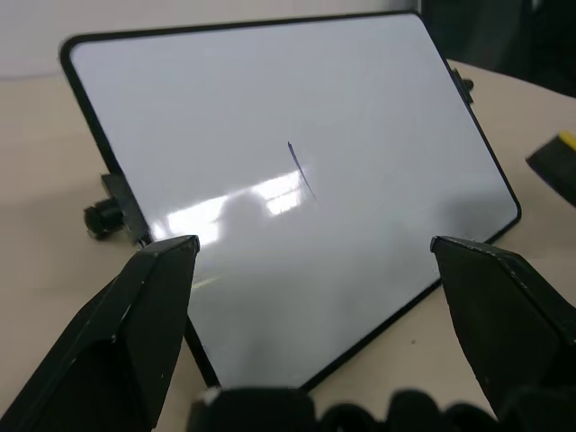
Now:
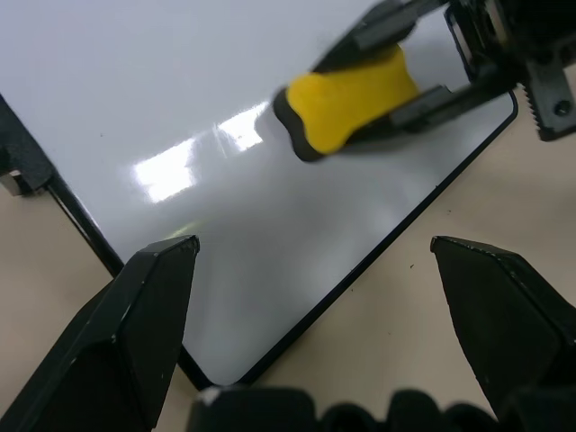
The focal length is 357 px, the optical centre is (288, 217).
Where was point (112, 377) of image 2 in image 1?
on the gripper
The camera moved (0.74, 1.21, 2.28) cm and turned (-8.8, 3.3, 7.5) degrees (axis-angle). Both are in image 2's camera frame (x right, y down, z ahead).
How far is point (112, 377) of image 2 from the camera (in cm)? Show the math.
Match in image 1: it moves with the camera, so can't triangulate
Estimated depth ≈ 6.1 cm
